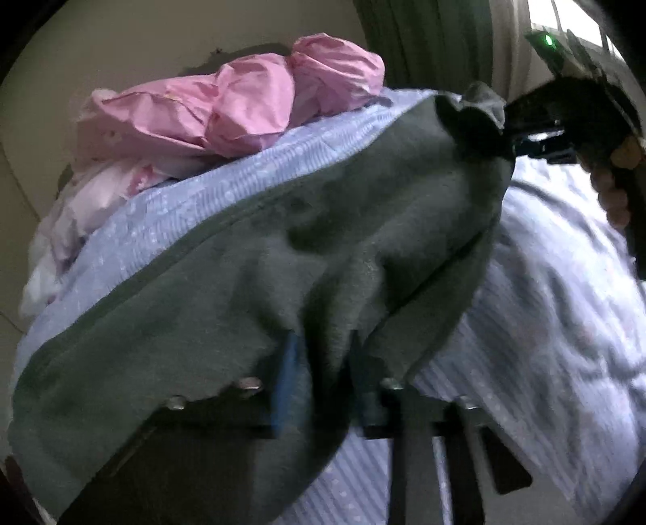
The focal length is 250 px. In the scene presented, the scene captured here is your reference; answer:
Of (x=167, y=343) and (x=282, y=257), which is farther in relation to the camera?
(x=282, y=257)

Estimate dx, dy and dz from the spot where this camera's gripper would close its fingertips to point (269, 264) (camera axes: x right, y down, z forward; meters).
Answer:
(-0.036, -0.042, 0.044)

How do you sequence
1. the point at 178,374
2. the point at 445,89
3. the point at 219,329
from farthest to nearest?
1. the point at 445,89
2. the point at 219,329
3. the point at 178,374

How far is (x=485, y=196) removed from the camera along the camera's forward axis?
0.168 meters

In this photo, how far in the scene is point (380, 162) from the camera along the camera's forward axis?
208mm

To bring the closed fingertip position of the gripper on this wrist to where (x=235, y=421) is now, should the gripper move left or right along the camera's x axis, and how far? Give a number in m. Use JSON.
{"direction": "left", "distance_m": 0.025}

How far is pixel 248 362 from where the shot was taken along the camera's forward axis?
128 millimetres

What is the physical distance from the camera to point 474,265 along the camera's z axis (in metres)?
0.159

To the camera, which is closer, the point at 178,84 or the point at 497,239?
the point at 497,239

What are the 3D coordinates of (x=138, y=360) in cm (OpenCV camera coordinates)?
(-12.4, 5.8, 13.0)

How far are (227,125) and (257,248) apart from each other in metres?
0.297

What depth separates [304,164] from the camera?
291 millimetres

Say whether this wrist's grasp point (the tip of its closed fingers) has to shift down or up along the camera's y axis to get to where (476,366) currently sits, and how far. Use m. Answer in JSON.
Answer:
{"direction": "down", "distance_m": 0.022}

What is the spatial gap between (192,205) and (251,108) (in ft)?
0.757

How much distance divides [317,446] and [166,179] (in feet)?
1.667

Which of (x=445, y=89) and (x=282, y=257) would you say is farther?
(x=445, y=89)

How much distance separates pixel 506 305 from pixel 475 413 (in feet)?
0.389

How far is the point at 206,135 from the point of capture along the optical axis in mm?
369

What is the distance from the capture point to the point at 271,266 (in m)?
0.173

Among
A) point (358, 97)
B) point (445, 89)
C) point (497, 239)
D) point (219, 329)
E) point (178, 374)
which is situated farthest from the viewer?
point (445, 89)

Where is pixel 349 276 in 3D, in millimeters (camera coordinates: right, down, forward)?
(18, 0, 152)

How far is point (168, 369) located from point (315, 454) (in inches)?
3.95

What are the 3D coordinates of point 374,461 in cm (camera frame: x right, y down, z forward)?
(3.0, 10.4, 10.8)

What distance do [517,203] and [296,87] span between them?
0.528 m

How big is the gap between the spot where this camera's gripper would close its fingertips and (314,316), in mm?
16

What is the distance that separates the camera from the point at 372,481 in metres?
0.101

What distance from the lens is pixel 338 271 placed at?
160 mm
